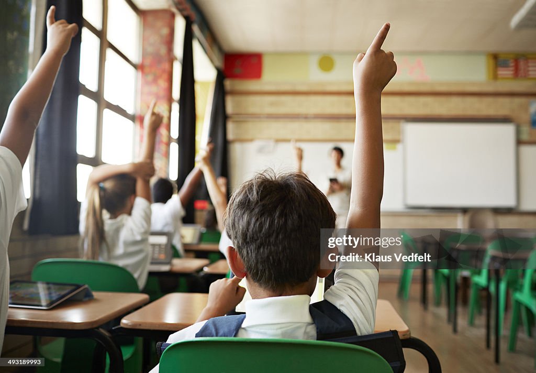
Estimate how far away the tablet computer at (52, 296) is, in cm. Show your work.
Edges: (9, 291), (85, 296)
Real span: about 22.8 cm
Span in pixels = sqrt((85 - 9)^2 + (296 - 291)^2) = 76 px
Focal length: about 450 px
Depth = focal length * real span / span in pixels = 450 * 22.8 / 76 = 135.0 cm
